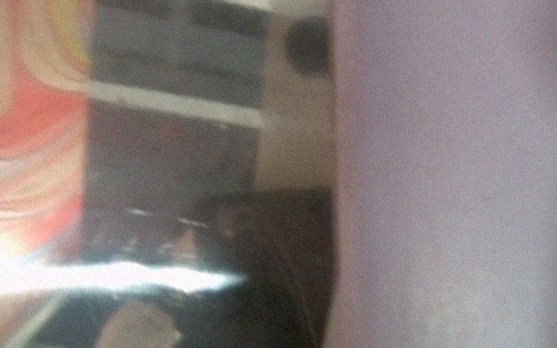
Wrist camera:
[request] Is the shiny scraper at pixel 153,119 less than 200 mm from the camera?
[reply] Yes.
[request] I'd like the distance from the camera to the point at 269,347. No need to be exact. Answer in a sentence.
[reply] I'd estimate 96 mm.
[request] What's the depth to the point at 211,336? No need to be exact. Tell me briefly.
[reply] Roughly 96 mm.
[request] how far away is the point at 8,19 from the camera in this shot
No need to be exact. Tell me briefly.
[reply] Roughly 86 mm.
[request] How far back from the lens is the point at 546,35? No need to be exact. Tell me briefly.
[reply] Roughly 77 mm from the viewpoint.
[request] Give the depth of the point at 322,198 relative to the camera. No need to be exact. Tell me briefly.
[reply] Somewhere near 89 mm.
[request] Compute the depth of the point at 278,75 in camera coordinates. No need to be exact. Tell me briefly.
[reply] Roughly 85 mm from the viewpoint.
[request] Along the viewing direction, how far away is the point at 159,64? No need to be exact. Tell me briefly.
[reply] Approximately 86 mm.
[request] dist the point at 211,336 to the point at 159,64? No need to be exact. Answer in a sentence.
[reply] It comes to 52 mm.
